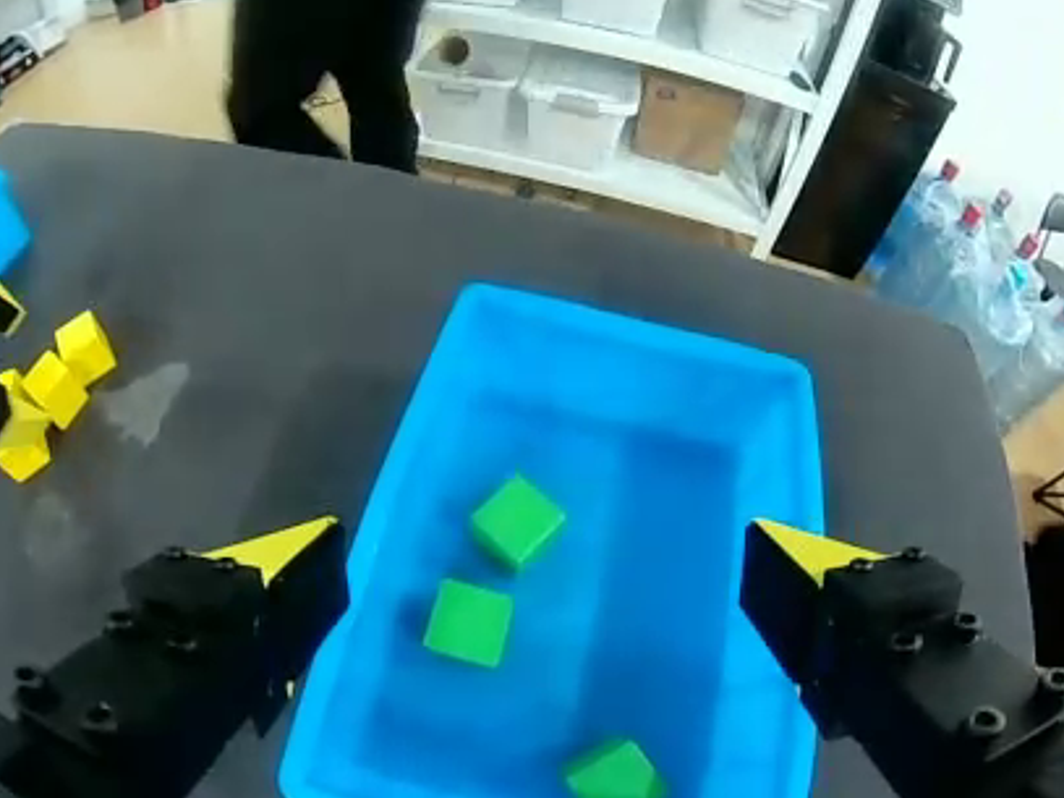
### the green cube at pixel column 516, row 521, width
3.6 centimeters.

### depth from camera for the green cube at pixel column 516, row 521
22.9 centimeters.

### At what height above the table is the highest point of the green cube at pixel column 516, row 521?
2.7 centimeters.

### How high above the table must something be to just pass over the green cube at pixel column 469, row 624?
3.0 centimeters.

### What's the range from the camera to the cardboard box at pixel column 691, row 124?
139.4 centimeters.

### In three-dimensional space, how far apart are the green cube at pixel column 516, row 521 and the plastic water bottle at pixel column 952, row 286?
134.7 centimeters.

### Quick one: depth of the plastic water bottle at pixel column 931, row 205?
124.7 centimeters.

